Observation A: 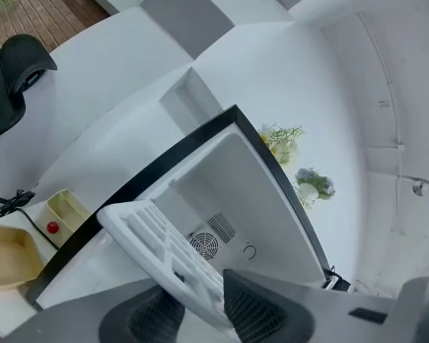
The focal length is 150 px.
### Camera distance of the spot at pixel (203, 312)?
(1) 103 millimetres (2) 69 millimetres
2

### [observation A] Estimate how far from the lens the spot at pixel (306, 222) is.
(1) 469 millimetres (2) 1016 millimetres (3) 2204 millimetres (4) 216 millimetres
4

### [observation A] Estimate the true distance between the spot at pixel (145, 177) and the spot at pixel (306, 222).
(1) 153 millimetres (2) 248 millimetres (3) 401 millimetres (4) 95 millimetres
2

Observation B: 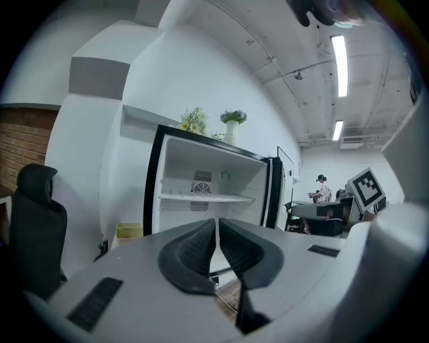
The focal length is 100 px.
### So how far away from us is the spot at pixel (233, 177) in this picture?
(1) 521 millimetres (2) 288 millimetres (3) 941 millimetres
1

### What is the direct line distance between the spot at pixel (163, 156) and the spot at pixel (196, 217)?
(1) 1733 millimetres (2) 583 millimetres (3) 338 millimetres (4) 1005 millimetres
3

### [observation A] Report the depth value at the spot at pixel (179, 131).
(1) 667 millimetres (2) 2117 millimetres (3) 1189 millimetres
1

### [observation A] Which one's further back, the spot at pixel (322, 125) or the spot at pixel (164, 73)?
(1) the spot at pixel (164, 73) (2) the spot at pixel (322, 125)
2

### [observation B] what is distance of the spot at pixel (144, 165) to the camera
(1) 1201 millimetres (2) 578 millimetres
2

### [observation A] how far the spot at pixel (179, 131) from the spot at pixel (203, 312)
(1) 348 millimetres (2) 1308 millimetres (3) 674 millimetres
3

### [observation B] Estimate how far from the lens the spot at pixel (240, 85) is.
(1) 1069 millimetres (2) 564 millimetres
1

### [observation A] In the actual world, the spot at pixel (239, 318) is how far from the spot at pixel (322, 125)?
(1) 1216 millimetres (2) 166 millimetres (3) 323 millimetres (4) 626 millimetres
1

